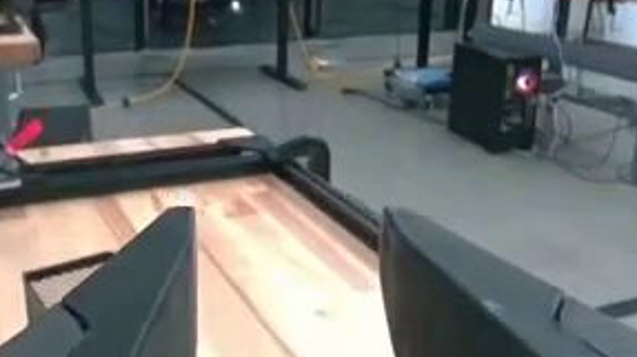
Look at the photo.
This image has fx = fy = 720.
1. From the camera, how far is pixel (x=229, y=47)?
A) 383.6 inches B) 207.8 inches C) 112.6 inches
B
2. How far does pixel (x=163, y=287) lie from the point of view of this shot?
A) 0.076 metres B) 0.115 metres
A
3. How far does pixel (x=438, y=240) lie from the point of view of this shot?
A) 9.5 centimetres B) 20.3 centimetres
A
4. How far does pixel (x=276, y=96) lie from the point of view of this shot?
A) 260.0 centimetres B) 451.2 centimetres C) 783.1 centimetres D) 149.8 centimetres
B
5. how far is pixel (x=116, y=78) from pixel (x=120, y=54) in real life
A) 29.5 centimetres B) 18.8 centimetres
A
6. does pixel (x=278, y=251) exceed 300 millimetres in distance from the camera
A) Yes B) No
A
